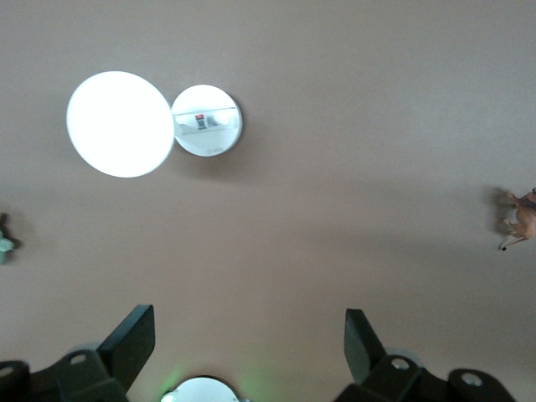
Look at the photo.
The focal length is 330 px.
### In the end effector's frame, what displacement reaches the bright white disc at <120, 117> (cm)?
15.8 cm left; 14.2 cm up; 21.0 cm forward

